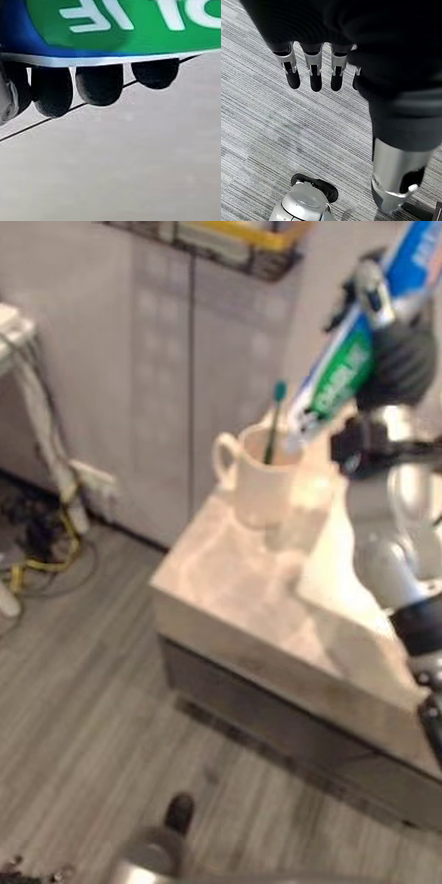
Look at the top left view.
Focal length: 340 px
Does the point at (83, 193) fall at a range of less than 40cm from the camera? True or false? false
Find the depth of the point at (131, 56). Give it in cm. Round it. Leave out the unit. 9
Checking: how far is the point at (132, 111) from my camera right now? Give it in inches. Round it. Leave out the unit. 26
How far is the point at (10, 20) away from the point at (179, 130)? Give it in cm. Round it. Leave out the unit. 65
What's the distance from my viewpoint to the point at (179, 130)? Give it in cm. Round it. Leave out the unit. 70
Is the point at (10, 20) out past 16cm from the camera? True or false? false
